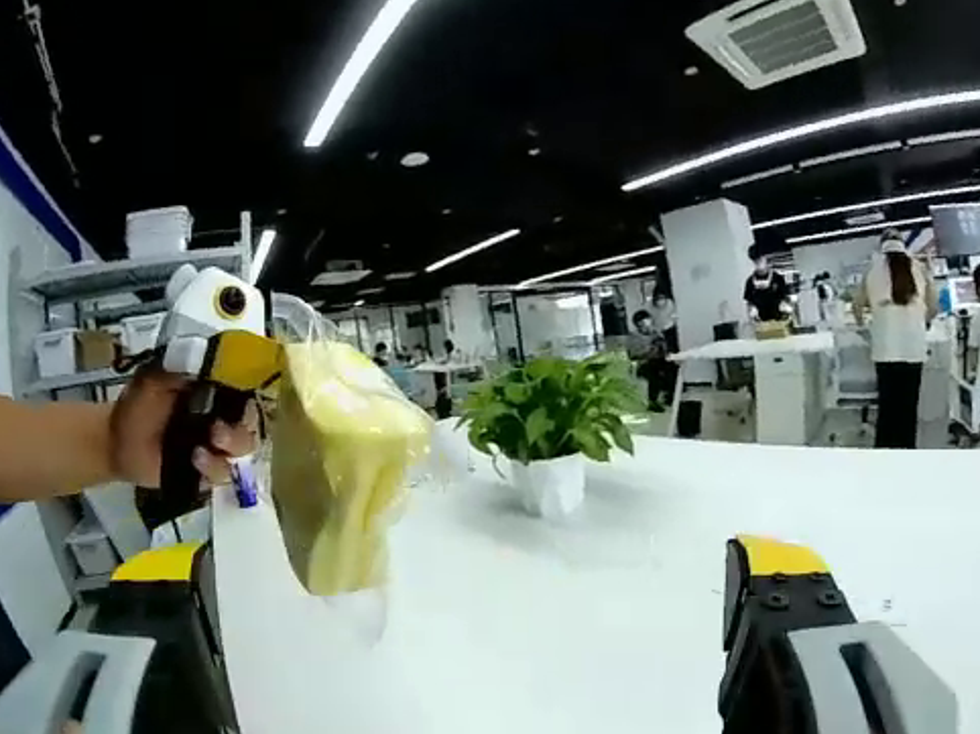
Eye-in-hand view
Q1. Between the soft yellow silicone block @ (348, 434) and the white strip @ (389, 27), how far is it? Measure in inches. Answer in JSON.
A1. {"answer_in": 88.7}

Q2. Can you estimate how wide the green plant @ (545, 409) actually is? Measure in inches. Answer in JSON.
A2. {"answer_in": 7.2}

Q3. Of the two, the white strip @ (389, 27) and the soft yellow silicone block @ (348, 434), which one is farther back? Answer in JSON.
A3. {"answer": "white strip"}

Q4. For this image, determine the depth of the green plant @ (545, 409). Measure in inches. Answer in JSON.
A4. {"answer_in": 29.8}

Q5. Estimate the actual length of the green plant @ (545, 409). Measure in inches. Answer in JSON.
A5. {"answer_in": 13.7}

